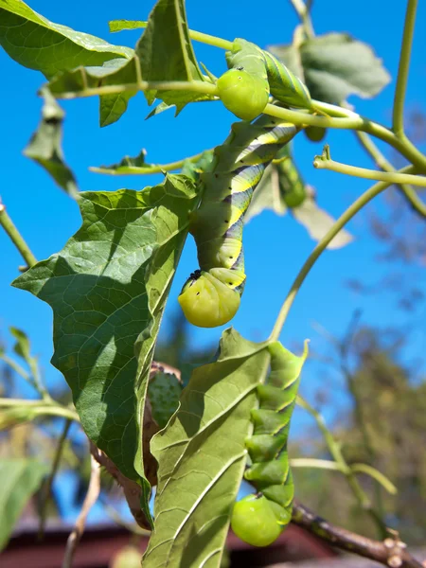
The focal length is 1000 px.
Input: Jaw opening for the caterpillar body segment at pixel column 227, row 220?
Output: 17 millimeters
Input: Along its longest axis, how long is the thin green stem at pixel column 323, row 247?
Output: 91 millimeters
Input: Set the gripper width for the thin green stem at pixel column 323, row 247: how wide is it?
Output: 3 millimeters
